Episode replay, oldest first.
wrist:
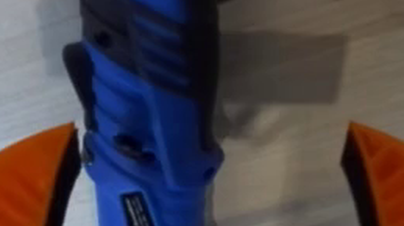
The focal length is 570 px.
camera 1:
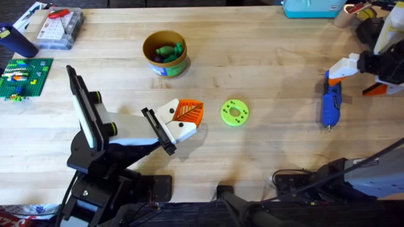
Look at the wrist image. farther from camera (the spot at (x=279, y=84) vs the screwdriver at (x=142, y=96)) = The spot at (x=279, y=84)
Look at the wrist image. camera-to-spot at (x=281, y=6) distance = 22.8 centimeters
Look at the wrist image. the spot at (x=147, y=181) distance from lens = 23.0 centimeters
